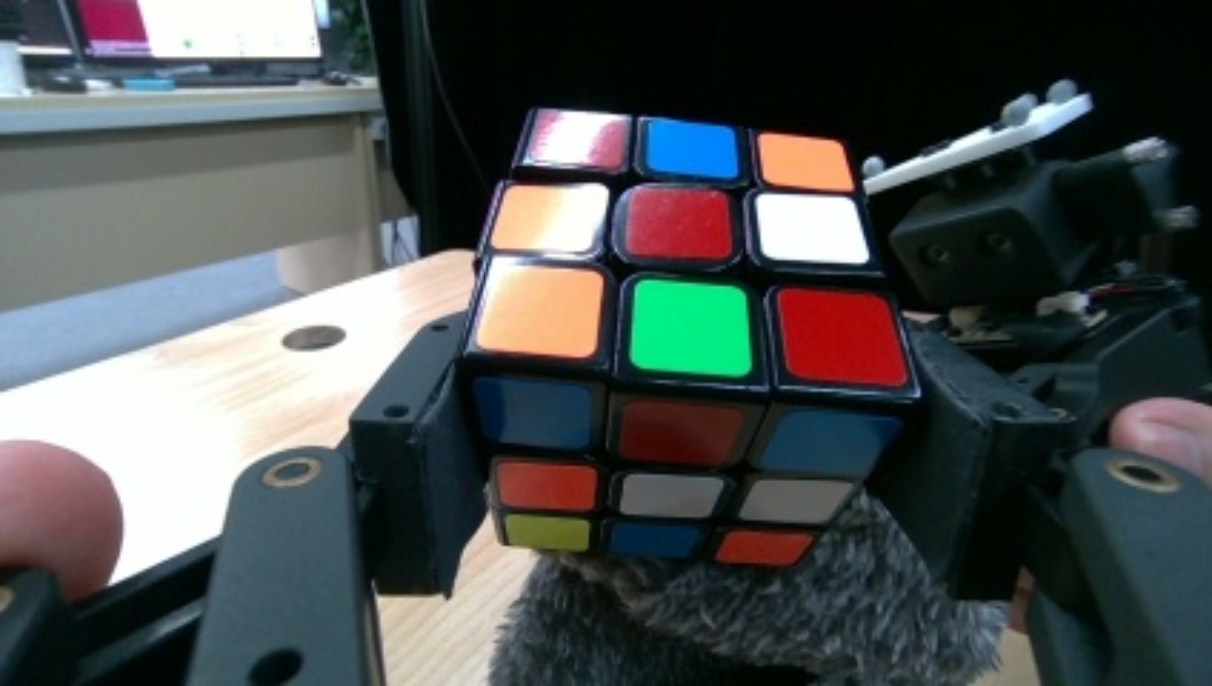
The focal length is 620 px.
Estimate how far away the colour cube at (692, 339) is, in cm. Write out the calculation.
Actual span ≈ 5.9 cm
Endpoints: (470, 323), (906, 355)
Span in the image = √((906 - 470)² + (355 - 323)²) = 437 px
Distance = focal length × actual span / span in the image = 620 × 5.9 / 437 = 8.4 cm
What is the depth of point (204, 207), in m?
1.519
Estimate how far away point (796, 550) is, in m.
0.124
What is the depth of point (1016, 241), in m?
0.168
